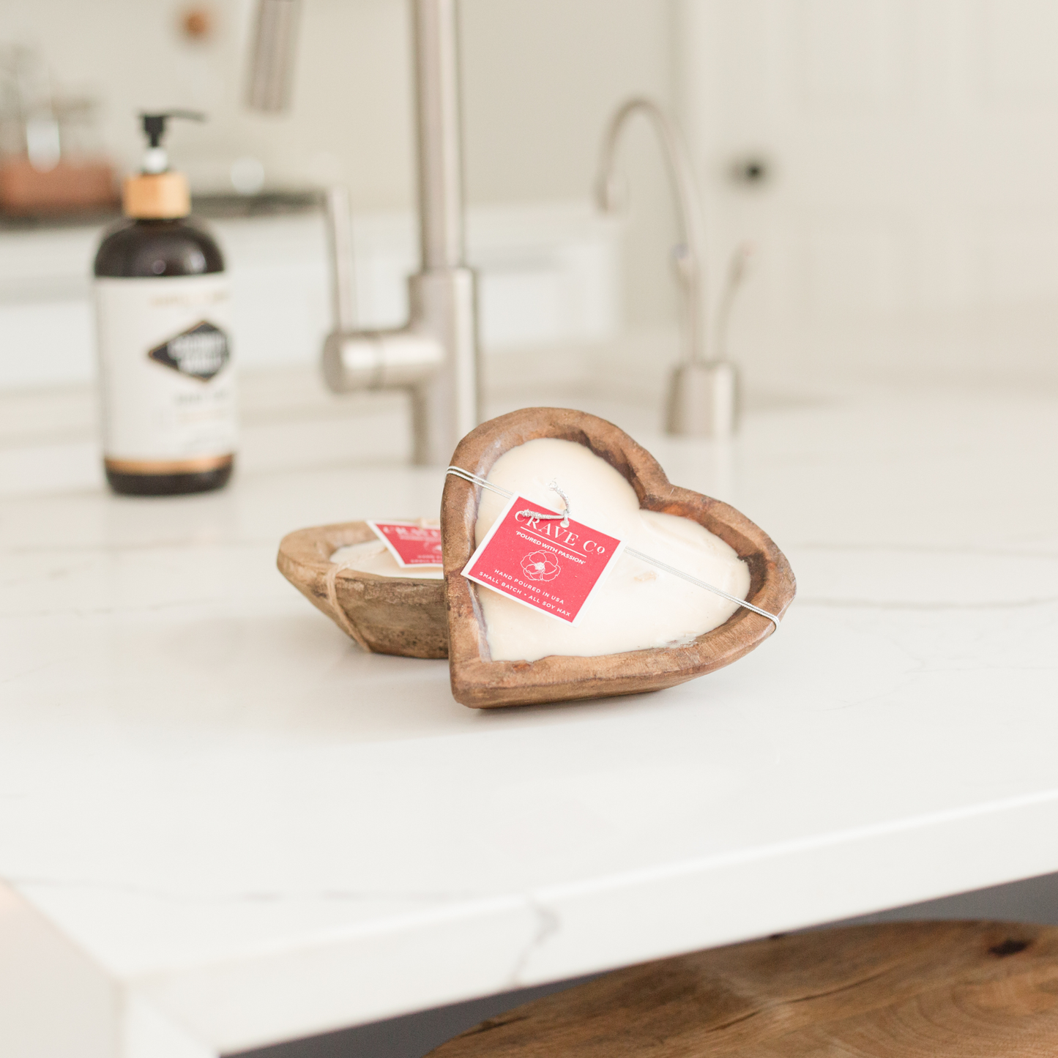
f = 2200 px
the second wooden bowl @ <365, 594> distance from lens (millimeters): 946
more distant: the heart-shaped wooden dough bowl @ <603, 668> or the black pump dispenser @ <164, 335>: black pump dispenser
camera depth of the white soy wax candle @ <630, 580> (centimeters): 90
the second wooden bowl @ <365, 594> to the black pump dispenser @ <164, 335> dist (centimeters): 42
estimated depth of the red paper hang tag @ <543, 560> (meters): 0.89
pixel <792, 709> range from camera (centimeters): 89
